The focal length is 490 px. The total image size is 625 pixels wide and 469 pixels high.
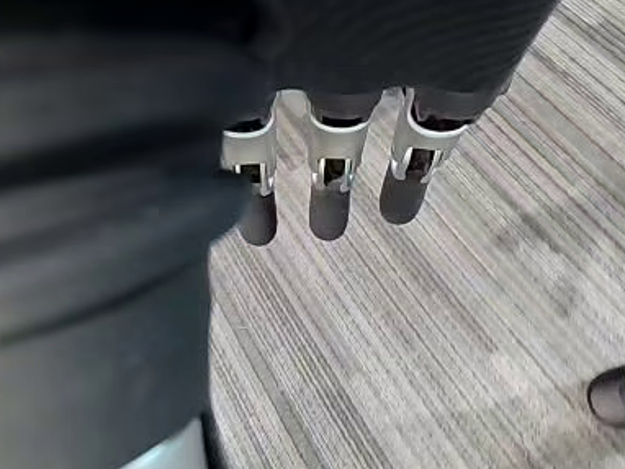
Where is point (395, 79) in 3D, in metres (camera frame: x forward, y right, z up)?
(0.082, 0.013, 0.025)

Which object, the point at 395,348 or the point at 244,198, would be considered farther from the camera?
the point at 395,348

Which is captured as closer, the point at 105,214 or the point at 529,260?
the point at 105,214

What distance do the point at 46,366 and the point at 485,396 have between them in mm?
570

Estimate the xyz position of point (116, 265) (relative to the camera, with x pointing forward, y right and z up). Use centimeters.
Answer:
(5.0, -2.0, -0.3)

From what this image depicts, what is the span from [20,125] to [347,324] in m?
0.611

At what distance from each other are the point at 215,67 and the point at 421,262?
0.586m

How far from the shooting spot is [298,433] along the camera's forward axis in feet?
2.062

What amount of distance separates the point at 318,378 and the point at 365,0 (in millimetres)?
611

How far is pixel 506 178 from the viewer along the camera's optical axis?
60.2 centimetres

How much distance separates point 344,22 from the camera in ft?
0.222

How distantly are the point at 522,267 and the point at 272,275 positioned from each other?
12.97 inches

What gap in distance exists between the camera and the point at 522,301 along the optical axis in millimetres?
559

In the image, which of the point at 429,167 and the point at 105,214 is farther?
the point at 429,167

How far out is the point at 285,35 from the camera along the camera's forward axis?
65mm

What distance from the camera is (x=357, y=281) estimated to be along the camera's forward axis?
0.646 metres

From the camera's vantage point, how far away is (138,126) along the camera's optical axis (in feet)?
0.159

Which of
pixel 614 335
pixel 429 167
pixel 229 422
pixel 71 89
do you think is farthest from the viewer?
pixel 229 422

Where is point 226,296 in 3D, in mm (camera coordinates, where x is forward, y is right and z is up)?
(735, -129, -94)

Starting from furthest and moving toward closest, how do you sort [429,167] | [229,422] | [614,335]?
[229,422] > [614,335] > [429,167]

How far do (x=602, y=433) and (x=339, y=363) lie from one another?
11.53 inches

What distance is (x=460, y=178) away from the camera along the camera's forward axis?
2.050 ft

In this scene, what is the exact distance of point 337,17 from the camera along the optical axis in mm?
67
